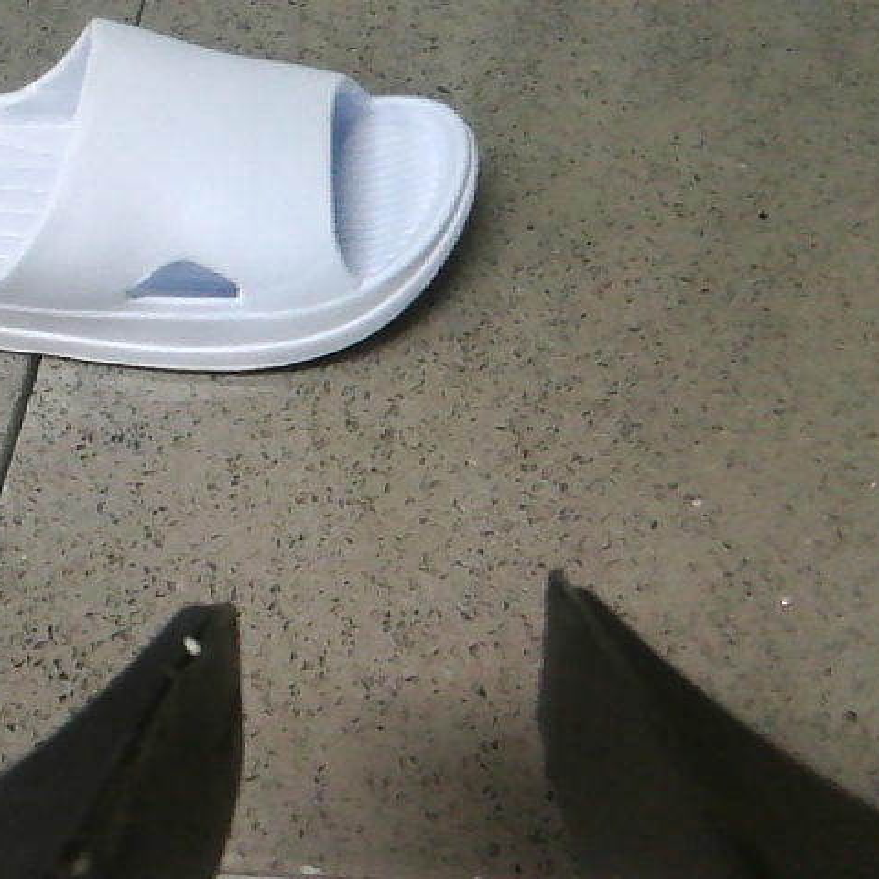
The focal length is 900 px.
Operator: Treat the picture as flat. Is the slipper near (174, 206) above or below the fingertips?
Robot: above
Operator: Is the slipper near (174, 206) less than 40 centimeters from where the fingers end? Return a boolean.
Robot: true
